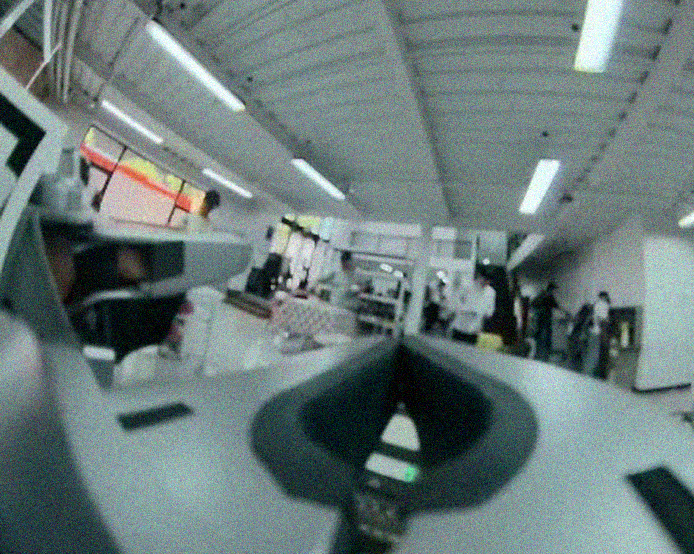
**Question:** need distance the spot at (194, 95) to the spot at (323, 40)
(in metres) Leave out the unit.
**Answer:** 2.13

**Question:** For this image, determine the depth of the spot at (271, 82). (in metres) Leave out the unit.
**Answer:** 1.99

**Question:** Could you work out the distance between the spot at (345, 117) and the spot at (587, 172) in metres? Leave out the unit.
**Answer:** 3.05

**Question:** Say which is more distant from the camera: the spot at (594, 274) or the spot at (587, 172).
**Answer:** spot at (594, 274)

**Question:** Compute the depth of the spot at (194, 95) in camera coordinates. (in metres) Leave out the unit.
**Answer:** 2.39

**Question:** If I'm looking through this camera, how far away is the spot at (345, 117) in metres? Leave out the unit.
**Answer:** 2.31

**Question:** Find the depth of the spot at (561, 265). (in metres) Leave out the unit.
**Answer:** 4.30

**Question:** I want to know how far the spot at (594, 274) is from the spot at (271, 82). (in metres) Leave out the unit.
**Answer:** 6.02

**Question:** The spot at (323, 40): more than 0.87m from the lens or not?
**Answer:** Yes.

